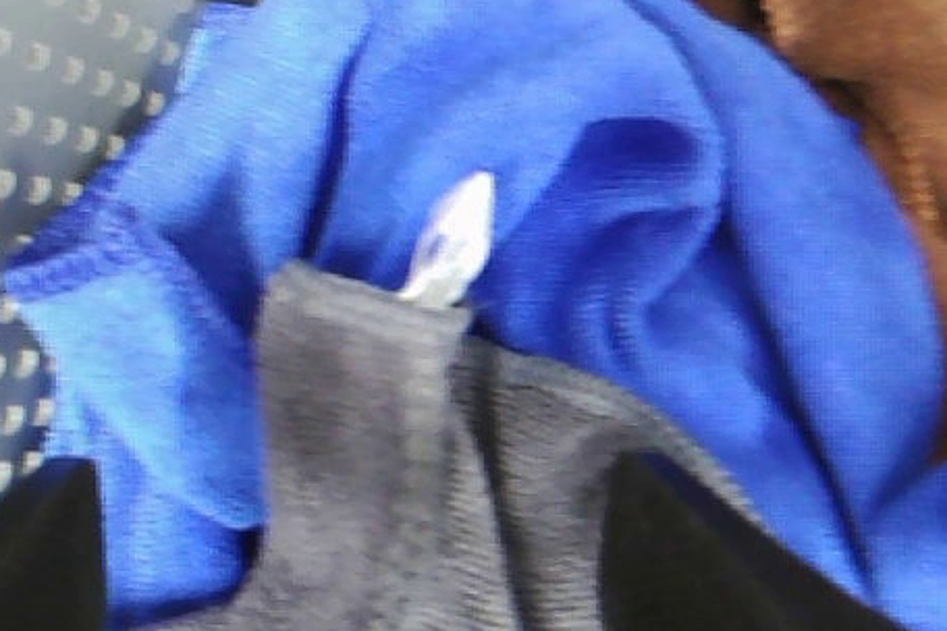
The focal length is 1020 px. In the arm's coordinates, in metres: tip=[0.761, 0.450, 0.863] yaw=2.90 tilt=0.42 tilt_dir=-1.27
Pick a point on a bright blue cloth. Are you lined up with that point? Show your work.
Bright blue cloth: at (702, 241)
Going straight down, the gripper lands at: (374, 498)
Offset right in the image ~ 0.046 m
Offset up in the image ~ 0.036 m
Image right, in the arm's axes = (cos(yaw), sin(yaw)) = (cos(2.90), sin(2.90)) = (-0.971, 0.239)
Image up, in the arm's axes = (-sin(yaw), cos(yaw)) = (-0.239, -0.971)
Move = offset right * image right + offset up * image up = 0.046 * (-0.971, 0.239) + 0.036 * (-0.239, -0.971) = (-0.053, -0.024) m
New position = tip + move = (0.761, 0.450) + (-0.053, -0.024) = (0.708, 0.426) m
Length of the move = sqrt((-0.053)**2 + (-0.024)**2) = 0.058 m
Lined up (within 0.02 m)? 0.058 >= 0.02, so no
